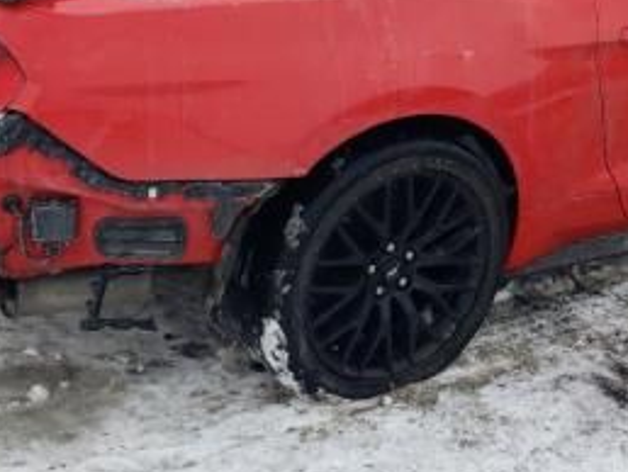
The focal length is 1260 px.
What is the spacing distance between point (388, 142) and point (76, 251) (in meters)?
0.78

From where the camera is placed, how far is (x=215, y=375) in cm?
345

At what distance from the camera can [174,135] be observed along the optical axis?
2.82 metres

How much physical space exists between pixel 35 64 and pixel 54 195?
0.96ft

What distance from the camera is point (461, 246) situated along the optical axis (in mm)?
3287

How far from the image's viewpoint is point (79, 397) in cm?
332

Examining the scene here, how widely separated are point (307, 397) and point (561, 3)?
4.04ft

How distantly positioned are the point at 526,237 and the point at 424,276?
368 mm

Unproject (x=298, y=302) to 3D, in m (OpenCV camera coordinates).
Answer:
(-0.04, 0.16, 3.10)

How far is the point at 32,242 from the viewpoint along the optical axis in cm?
285

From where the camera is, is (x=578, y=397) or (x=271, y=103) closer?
(x=271, y=103)

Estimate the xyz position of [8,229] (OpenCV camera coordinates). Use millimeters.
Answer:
(-665, -17, 2837)

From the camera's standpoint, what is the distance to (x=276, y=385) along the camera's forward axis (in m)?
3.42

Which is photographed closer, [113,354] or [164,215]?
[164,215]

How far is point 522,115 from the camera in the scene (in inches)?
128

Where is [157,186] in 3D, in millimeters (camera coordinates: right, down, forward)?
(-350, -114, 2870)

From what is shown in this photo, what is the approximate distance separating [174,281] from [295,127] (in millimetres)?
500

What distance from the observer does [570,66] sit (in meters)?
3.31

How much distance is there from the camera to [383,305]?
3255 millimetres

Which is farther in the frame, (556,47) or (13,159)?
(556,47)

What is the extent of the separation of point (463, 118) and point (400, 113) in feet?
0.67
